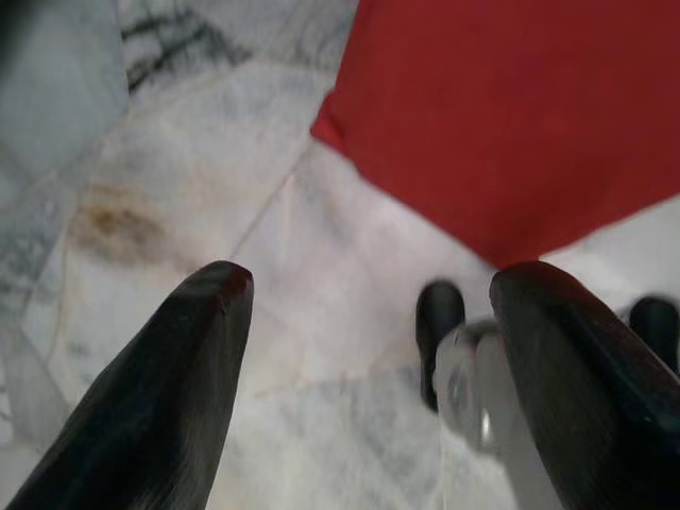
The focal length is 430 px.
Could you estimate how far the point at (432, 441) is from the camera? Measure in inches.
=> About 25.1 inches.
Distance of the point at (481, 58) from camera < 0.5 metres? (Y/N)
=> Y.
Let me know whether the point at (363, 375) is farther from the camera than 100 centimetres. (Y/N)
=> N.
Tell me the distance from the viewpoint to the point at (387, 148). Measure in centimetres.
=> About 53.2 centimetres.
